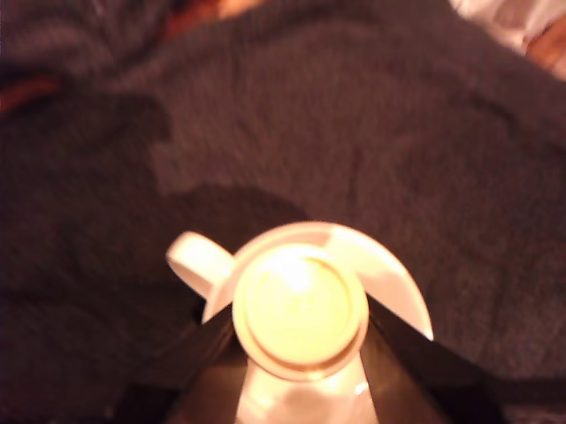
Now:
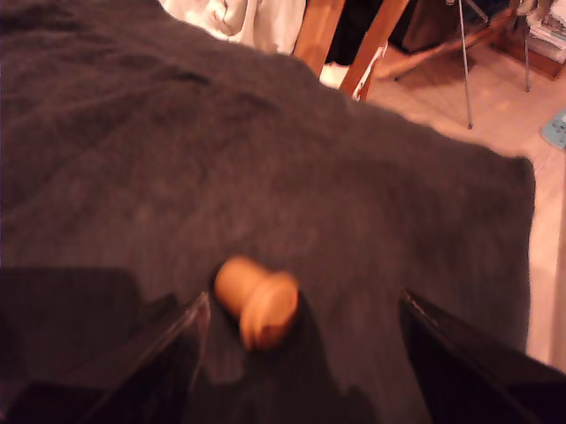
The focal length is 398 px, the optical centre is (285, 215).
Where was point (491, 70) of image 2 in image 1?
out of view
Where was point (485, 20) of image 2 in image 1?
out of view
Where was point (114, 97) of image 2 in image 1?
[429, 132]
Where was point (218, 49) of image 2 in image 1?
[515, 69]
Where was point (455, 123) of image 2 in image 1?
out of view
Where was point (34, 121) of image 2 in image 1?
[366, 153]
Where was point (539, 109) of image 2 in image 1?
out of view
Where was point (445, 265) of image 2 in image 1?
out of view
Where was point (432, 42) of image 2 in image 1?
out of view
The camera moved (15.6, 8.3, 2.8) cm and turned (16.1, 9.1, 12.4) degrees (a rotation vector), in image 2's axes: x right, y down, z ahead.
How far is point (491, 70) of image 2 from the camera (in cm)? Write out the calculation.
Match in image 1: out of view, so can't triangulate
Depth by eye ≈ 209.1 cm
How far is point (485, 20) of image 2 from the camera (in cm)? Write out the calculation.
Match in image 1: out of view, so can't triangulate
Depth by eye ≈ 168.9 cm
